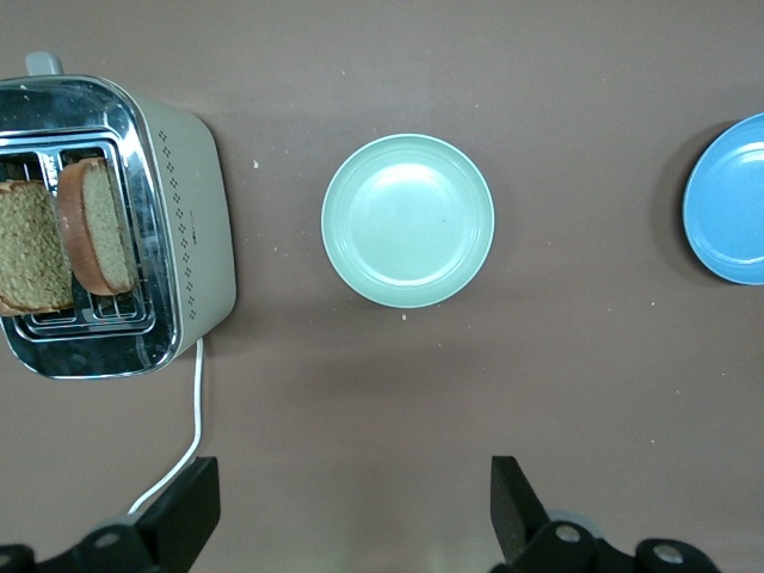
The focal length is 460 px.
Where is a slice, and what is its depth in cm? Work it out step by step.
Pixel: (93, 229)
Edge pixels: (78, 161), (109, 294)
Apparent size = √((109 − 78)² + (294 − 161)²) = 137 px
Actual size ≈ 10.0 cm
Depth = focal length × actual size / apparent size = 460 × 10.0 / 137 = 33.6 cm
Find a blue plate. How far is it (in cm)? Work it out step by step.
Pixel: (725, 185)
Edge pixels: (723, 133), (723, 277)
Apparent size = 277 − 133 = 144 px
Actual size ≈ 16.8 cm
Depth = focal length × actual size / apparent size = 460 × 16.8 / 144 = 53.7 cm
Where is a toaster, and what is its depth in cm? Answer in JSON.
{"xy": [60, 119], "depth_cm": 35.3}
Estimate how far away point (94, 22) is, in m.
0.506
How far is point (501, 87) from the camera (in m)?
0.524
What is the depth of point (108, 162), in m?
0.361
